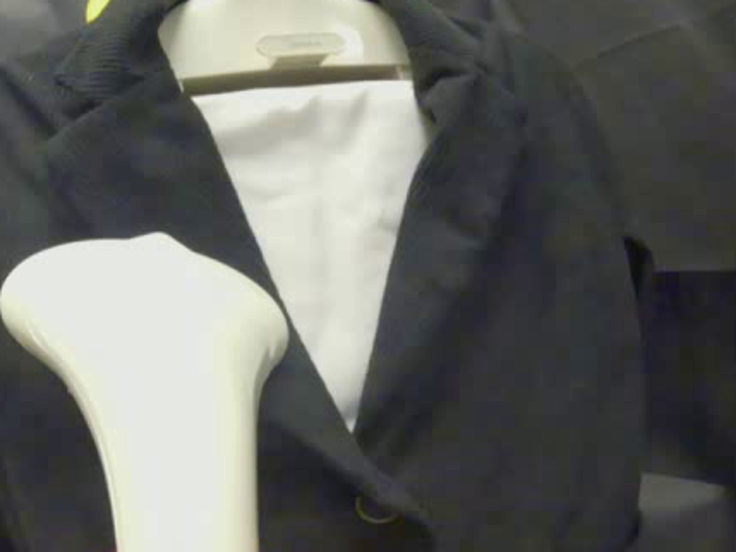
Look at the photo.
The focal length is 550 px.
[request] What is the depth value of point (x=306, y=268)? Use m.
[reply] 0.253 m
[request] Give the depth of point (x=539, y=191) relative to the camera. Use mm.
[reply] 286 mm
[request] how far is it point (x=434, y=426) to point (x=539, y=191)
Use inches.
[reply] 5.9 in
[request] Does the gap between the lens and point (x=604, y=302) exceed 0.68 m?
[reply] No
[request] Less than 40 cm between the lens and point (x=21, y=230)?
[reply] Yes
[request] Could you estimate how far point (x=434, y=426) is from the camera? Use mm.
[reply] 245 mm
